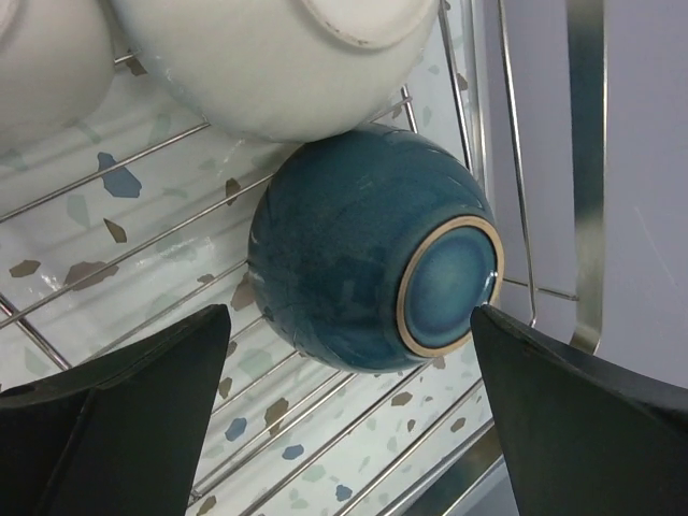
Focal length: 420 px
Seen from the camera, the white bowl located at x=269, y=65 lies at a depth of 12 cm.
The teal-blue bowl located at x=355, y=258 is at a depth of 15 cm.
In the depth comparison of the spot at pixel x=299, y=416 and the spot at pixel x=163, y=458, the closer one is the spot at pixel x=163, y=458.
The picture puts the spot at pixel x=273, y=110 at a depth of 13 cm.
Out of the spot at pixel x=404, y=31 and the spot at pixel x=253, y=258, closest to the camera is the spot at pixel x=404, y=31.
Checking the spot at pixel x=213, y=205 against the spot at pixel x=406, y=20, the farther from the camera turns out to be the spot at pixel x=213, y=205.
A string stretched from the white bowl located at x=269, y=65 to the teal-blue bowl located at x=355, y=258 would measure 7 cm.
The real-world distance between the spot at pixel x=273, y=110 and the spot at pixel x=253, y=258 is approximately 7 cm.
